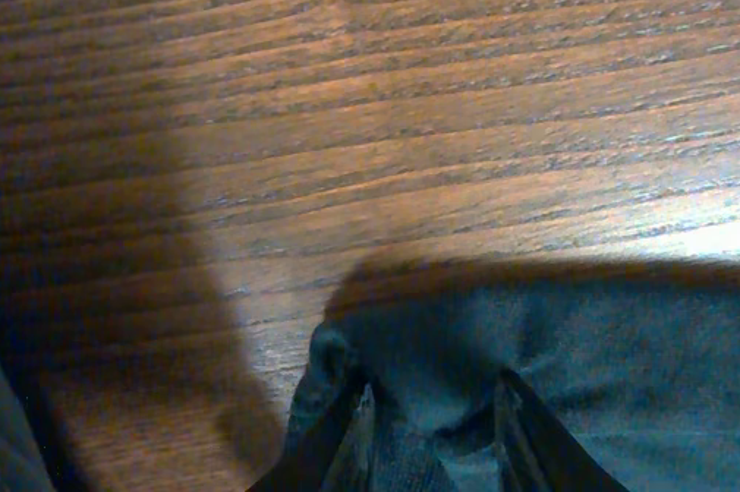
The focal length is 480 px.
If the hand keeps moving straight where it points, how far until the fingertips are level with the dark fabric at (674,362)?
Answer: Approx. 0.008 metres
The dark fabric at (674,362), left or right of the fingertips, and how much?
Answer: 0.051 metres right
